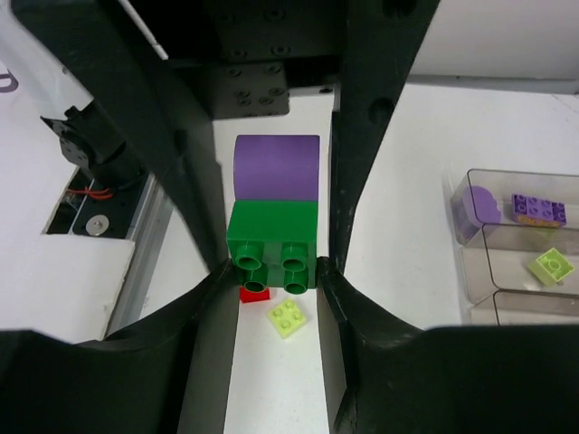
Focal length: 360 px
Operator: When the yellow-green lego at (552, 267) is spotted before the small green brick at (272, 234) during a straight side-to-side glance across the photo, toward which side, right or left, is the glance moving?
Robot: left
Operator: Moving a pointer rightward across the image, is the yellow-green lego at (552, 267) reached after the small green brick at (272, 234)?
Robot: yes
